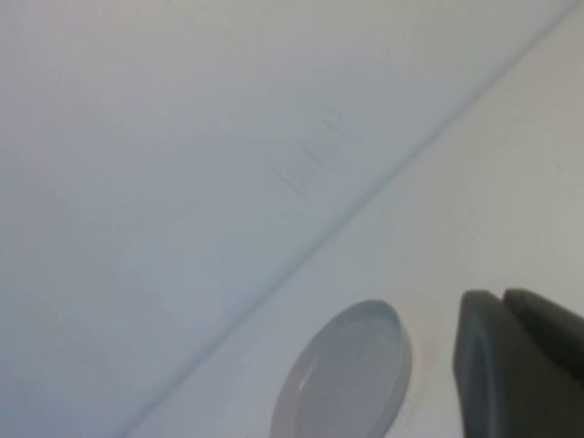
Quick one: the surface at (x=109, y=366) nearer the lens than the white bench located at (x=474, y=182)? no
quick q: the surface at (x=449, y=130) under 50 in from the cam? yes
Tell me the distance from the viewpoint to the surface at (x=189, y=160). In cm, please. 73.5
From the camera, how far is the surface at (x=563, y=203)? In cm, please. 44.6
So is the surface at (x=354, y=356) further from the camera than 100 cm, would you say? no
